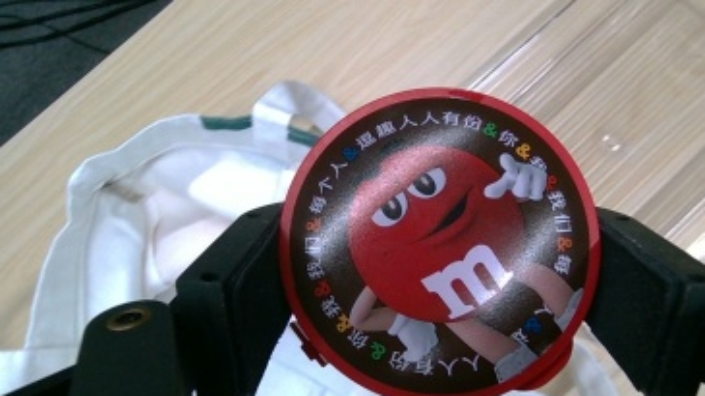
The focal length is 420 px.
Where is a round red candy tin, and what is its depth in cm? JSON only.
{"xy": [441, 225], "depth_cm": 8.7}
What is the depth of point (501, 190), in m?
0.09
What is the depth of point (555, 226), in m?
0.09
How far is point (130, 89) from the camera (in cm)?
35.8
